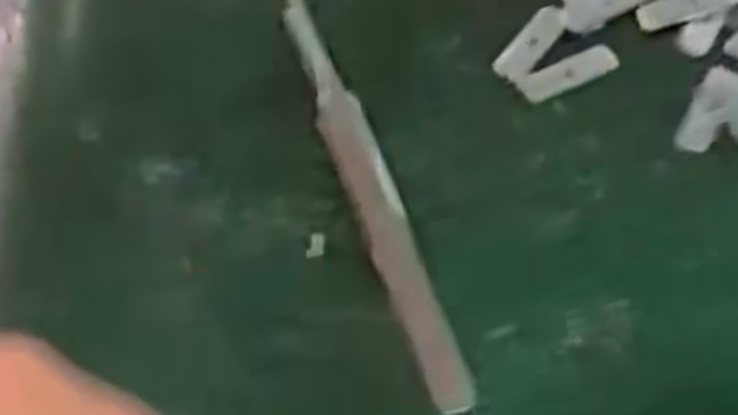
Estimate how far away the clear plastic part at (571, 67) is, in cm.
29.2
